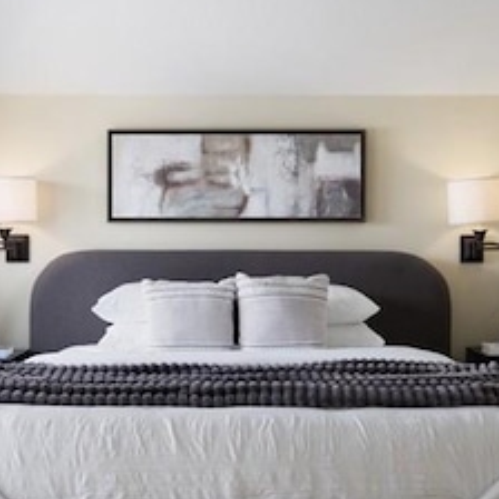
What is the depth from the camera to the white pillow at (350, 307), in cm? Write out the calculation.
Edge pixels: (327, 307), (380, 307)
Actual size across the line of sight ≈ 27.7 cm
Size in pixels = 380 - 327 = 53 px
Focal length ≈ 780 px
Distance = focal length × actual size / size in pixels = 780 × 27.7 / 53 = 407.7 cm
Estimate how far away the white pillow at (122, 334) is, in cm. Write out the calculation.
Edge pixels: (97, 343), (146, 344)
Actual size across the line of sight ≈ 24.6 cm
Size in pixels = √((146 - 97)² + (344 - 343)²) = 49 px
Distance = focal length × actual size / size in pixels = 780 × 24.6 / 49 = 391.6 cm
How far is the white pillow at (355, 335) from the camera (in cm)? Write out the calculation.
Edge pixels: (326, 341), (384, 341)
Actual size across the line of sight ≈ 29.9 cm
Size in pixels = 384 - 326 = 58 px
Distance = focal length × actual size / size in pixels = 780 × 29.9 / 58 = 402.1 cm
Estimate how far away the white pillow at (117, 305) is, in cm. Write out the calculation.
Edge pixels: (92, 306), (143, 306)
Actual size across the line of sight ≈ 26.3 cm
Size in pixels = 143 - 92 = 51 px
Distance = focal length × actual size / size in pixels = 780 × 26.3 / 51 = 402.2 cm
